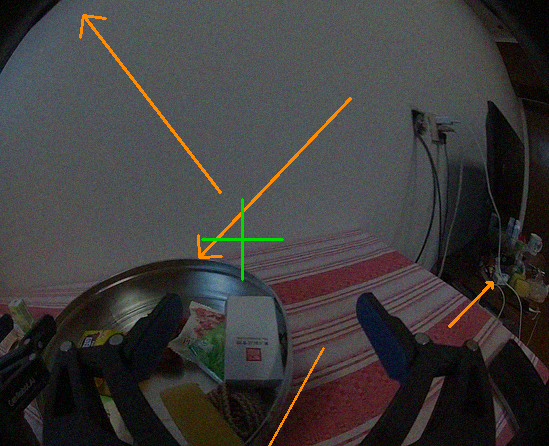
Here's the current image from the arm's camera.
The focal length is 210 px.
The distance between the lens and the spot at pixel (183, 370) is 16.7 centimetres.
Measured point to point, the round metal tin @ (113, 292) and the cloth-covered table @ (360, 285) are 34.6 centimetres apart.
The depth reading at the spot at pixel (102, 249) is 35.1 centimetres.
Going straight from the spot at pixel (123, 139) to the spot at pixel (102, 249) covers 23.4 centimetres.
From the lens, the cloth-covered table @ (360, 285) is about 27.8 centimetres away.
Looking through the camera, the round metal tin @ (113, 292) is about 22.4 centimetres away.
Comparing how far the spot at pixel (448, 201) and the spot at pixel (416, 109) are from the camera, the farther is the spot at pixel (448, 201).
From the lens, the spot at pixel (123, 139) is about 28.9 centimetres away.
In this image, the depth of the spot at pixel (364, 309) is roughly 9.5 centimetres.
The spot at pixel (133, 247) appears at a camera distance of 37.0 centimetres.
